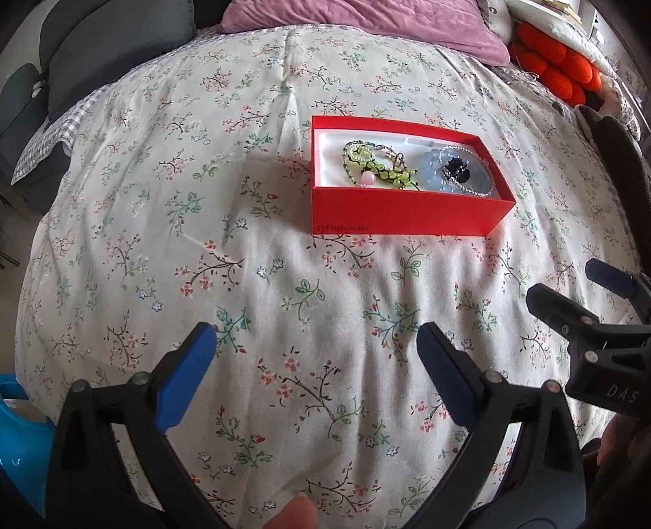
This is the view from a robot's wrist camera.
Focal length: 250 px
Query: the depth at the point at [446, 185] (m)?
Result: The depth is 0.184 metres.
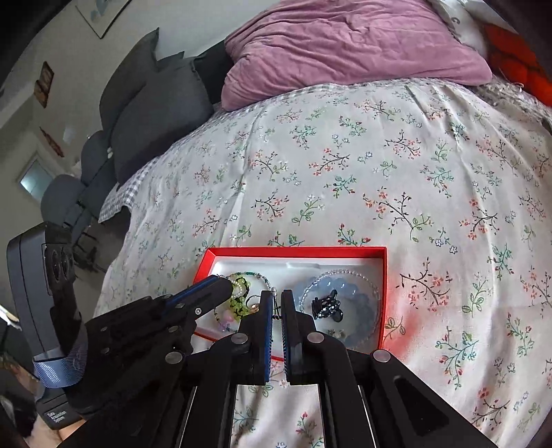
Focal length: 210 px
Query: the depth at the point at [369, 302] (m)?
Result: The depth is 0.140 metres.
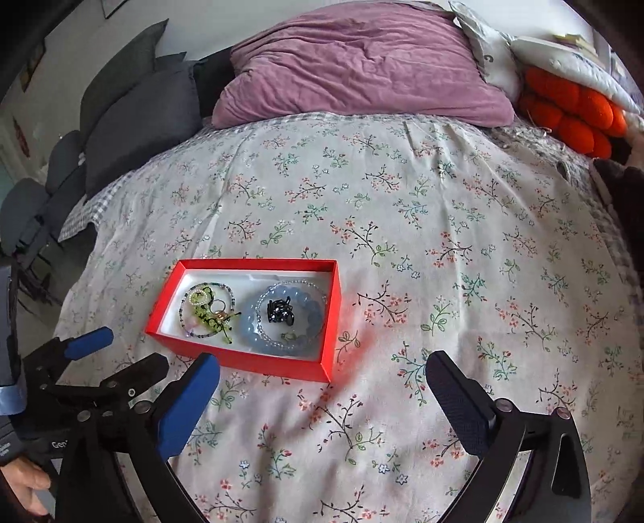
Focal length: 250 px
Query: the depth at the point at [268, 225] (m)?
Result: The depth is 0.320 metres.
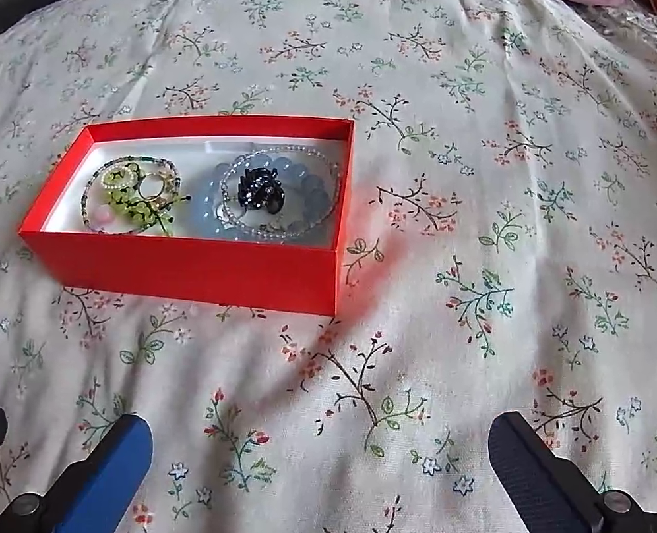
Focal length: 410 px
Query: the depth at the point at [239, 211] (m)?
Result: The depth is 0.202 metres.
